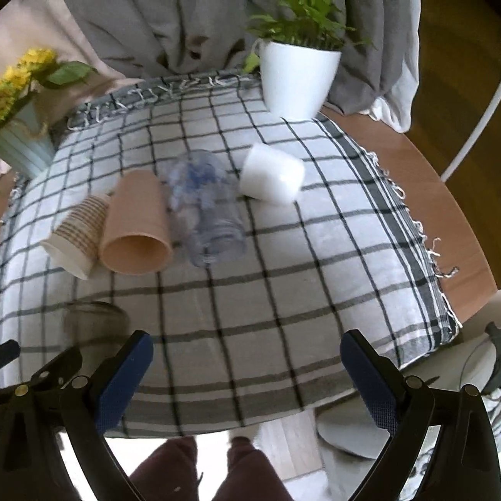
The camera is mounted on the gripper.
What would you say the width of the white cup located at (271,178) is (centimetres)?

About 6.7 cm

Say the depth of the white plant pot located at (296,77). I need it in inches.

About 11.3 in

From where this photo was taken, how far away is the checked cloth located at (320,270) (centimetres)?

About 25.3 cm

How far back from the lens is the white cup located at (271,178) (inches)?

About 9.5 in

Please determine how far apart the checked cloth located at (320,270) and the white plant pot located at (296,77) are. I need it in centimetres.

About 30.9 cm

